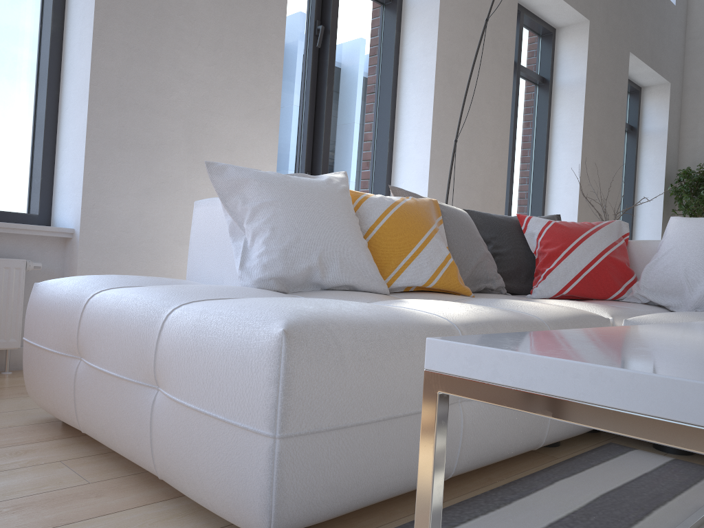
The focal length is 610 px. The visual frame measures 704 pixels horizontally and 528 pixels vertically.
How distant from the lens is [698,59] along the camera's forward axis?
7644 mm

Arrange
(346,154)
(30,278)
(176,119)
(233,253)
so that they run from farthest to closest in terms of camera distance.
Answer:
1. (346,154)
2. (176,119)
3. (30,278)
4. (233,253)

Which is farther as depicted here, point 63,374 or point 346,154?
point 346,154

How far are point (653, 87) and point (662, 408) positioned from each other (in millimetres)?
8253

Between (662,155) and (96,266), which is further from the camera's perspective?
(662,155)

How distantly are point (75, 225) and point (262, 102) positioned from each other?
3.75 feet

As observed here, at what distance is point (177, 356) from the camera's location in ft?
3.91

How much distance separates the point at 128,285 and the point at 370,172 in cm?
295

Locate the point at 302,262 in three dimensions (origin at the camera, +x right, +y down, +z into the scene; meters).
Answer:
(-0.15, -0.01, 1.83)

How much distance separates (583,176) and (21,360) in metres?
5.04

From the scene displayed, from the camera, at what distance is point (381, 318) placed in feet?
3.99

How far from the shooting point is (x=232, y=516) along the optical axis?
3.50ft

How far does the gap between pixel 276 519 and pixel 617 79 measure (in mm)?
6486

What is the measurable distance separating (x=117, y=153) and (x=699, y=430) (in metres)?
2.60

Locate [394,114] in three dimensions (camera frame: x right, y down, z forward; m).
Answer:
(0.31, -1.08, 4.41)

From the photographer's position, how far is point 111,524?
1147 mm

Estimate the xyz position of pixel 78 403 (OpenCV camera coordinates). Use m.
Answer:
(-0.69, 0.35, 1.54)

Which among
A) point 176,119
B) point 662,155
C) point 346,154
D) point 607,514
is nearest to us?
point 607,514

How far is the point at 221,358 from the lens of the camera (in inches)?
42.6

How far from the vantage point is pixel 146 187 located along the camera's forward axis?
2.73 meters

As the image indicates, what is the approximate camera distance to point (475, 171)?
456cm

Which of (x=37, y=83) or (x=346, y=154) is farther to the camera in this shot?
(x=346, y=154)

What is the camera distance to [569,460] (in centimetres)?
171
